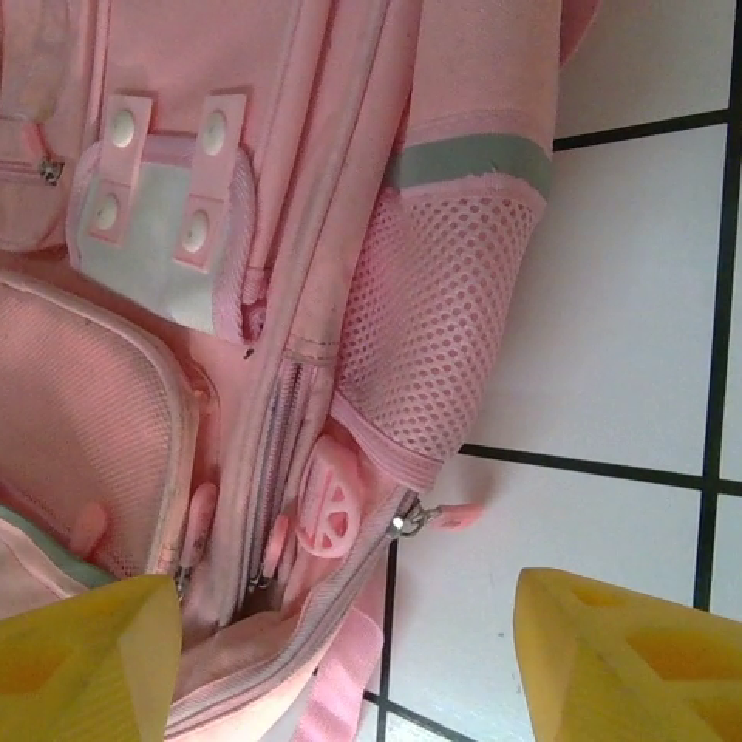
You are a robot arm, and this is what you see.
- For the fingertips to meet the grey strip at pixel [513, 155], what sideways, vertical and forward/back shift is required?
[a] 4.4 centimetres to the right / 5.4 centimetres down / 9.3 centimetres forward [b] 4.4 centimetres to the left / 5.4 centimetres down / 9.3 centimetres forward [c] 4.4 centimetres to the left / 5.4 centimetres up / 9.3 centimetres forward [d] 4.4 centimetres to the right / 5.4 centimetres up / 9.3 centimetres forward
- d
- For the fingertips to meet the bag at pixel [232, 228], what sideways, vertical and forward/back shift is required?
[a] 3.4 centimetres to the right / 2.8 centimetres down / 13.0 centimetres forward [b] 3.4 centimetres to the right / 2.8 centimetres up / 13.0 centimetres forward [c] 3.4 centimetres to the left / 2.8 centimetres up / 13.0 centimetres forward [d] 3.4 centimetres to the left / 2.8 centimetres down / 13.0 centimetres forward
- c
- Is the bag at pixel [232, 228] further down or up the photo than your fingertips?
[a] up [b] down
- a
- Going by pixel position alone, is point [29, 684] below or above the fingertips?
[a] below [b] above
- a
